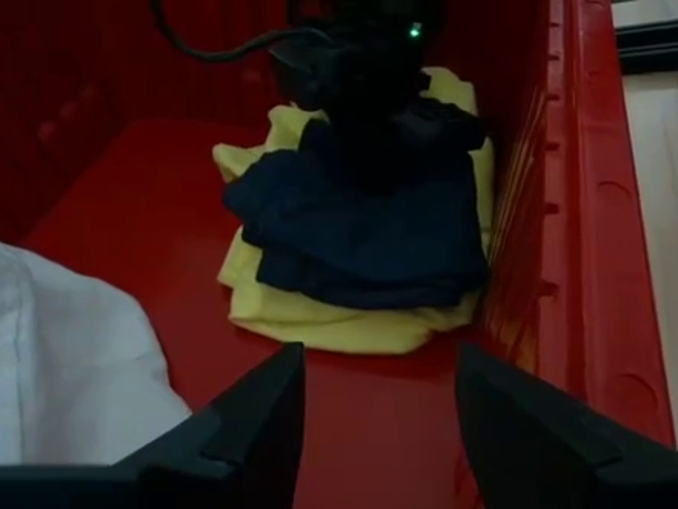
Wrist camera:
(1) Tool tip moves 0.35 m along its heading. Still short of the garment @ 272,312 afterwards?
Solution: no
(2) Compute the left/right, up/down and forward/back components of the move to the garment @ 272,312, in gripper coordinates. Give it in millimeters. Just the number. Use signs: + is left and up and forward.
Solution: (+51, -55, +156)
